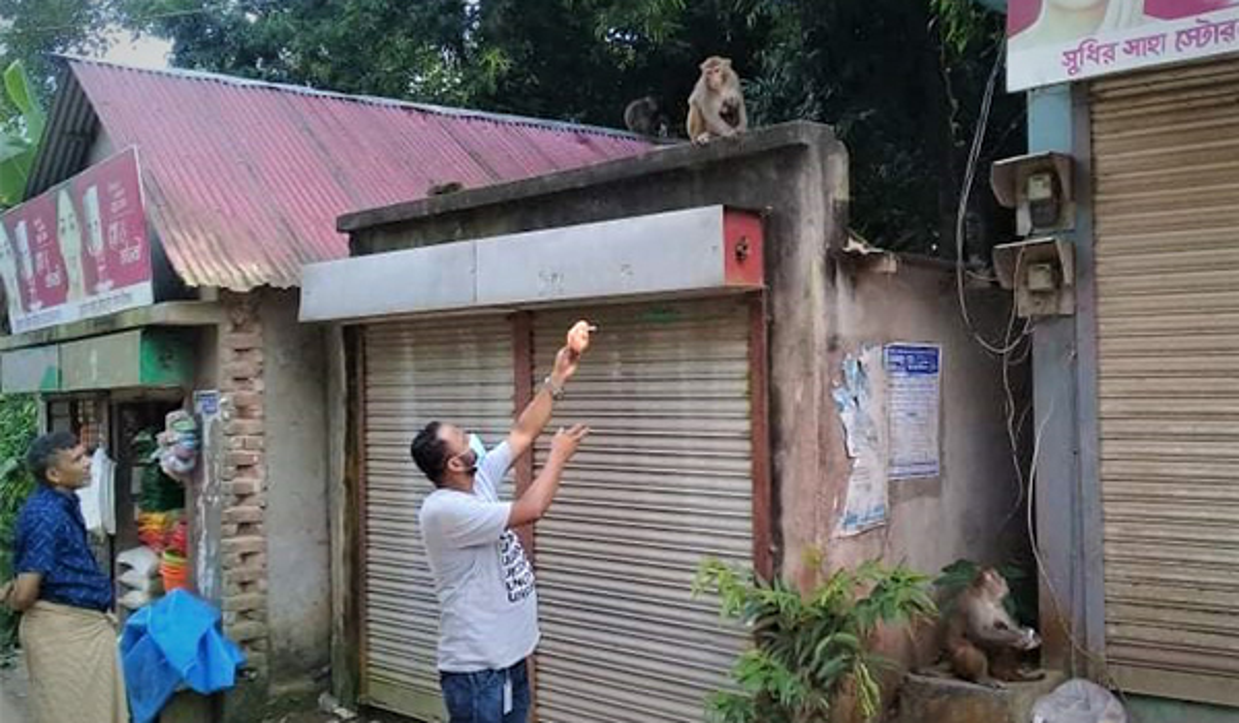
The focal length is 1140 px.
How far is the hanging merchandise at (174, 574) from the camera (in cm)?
776.2
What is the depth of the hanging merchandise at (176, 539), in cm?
777.3
